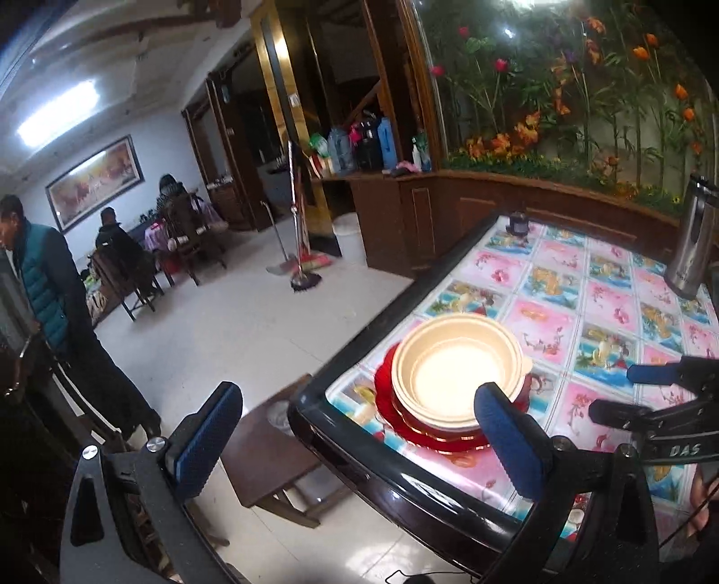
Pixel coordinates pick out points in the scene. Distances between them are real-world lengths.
[INFO] the spot at x=153, y=321 → the spot at x=247, y=115 length: 348cm
[INFO] the spot at x=473, y=81–the spot at x=543, y=364 distance: 147cm
[INFO] the spot at x=473, y=81 observed depth: 102cm
